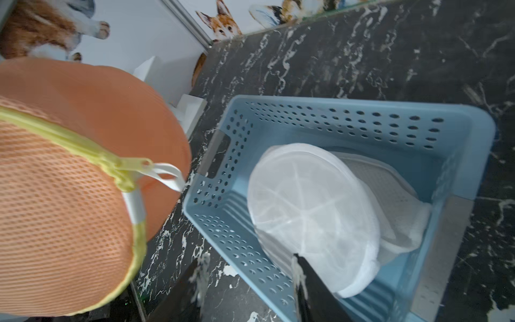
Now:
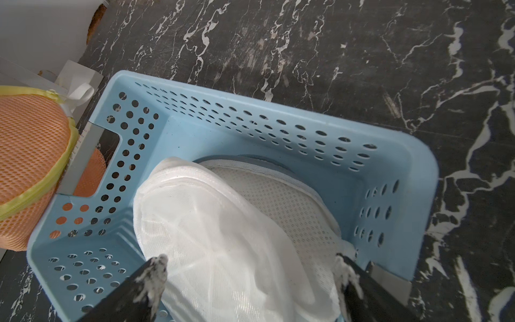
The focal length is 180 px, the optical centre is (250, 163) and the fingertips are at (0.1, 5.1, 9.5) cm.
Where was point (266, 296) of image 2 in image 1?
[356, 233]
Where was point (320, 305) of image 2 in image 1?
[401, 241]
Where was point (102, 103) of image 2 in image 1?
[225, 116]
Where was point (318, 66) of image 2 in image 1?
[391, 71]
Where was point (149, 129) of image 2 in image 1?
[247, 134]
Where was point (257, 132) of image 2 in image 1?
[337, 126]
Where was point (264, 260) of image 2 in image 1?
[357, 205]
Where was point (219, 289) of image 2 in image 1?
[311, 237]
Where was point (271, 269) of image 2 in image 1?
[362, 211]
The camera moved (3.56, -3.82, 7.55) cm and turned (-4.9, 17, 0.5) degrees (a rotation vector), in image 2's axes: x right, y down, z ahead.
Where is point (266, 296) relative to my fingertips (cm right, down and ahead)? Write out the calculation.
In image 1: (356, 233)
Lens distortion: small
Without the rotation = (356, 233) rotated by (4.9, -17, -0.5) degrees = (292, 208)
Parallax in y = 208 - 296 = -88 px
Pixels from centre = 208 - 163 = 45 px
Depth = (focal length * move down - pixels from centre * move ahead) / parallax = (180 * (-3.82) - 45 * 7.55) / (-88) = (-687.6 - 339.75) / (-88) = -1027.35 / (-88) = 11.7 cm
Right of the camera: about 1.1 cm
Down from the camera: about 8.1 cm
Offset = (right, down, depth) - fingertips = (1.1, 8.1, 11.7) - (0.1, 5.1, 9.5) = (1.0, 3.0, 2.2) cm
Between the fingers? no
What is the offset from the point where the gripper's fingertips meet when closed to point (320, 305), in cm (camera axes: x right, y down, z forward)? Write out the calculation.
In image 1: (401, 241)
Lens distortion: small
Without the rotation = (401, 241) rotated by (4.9, -17, -0.5) degrees = (324, 211)
Parallax in y = 211 - 305 = -94 px
Pixels from centre = 211 - 163 = 48 px
Depth = (focal length * move down - pixels from centre * move ahead) / parallax = (180 * (-3.82) - 48 * 7.55) / (-94) = (-687.6 - 362.4) / (-94) = -1050 / (-94) = 11.2 cm
Right of the camera: about 4.4 cm
Down from the camera: about 8.2 cm
Offset = (right, down, depth) - fingertips = (4.4, 8.2, 11.2) - (0.1, 5.1, 9.5) = (4.3, 3.1, 1.7) cm
Between the fingers? no
